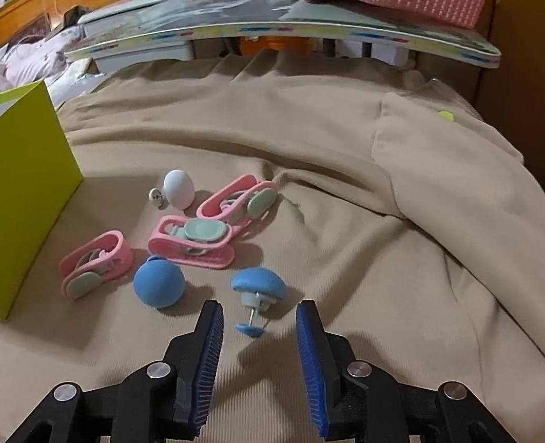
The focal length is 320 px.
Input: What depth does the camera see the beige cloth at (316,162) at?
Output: 20.1 cm
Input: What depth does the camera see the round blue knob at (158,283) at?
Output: 14.3 cm
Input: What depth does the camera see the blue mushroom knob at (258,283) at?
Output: 13.8 cm
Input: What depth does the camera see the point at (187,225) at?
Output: 16.5 cm
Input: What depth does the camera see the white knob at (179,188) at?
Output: 19.1 cm
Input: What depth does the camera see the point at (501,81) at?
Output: 38.7 cm
